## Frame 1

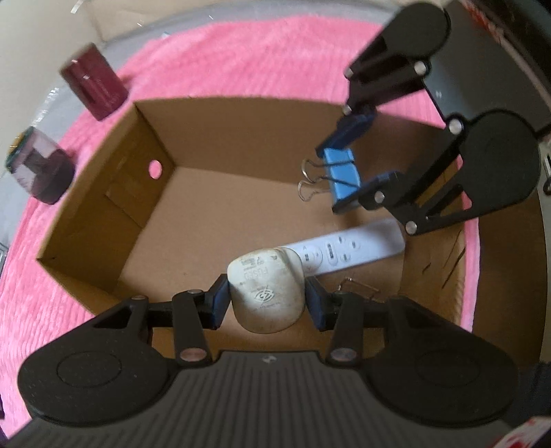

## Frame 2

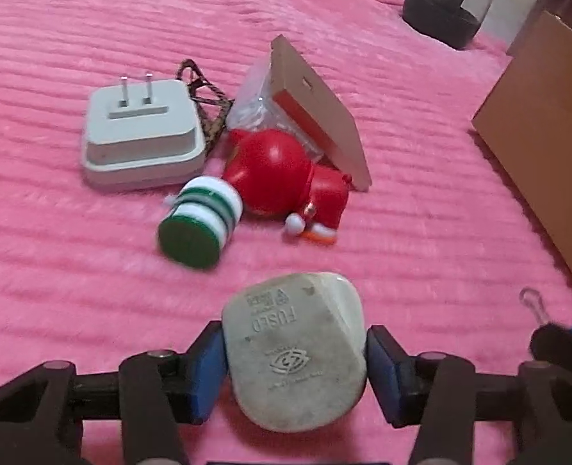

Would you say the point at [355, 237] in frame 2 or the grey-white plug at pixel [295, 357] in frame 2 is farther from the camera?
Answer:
the point at [355, 237] in frame 2
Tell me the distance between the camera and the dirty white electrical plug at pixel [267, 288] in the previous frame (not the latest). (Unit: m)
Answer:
Around 0.135 m.
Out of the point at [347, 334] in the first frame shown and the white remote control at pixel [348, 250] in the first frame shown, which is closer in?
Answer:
The point at [347, 334] in the first frame shown is closer to the camera.
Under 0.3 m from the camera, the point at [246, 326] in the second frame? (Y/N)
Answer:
Y.
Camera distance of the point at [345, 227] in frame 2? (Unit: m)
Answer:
Close to 0.266 m.
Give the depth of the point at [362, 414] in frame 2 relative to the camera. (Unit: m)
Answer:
Depth: 0.180 m.
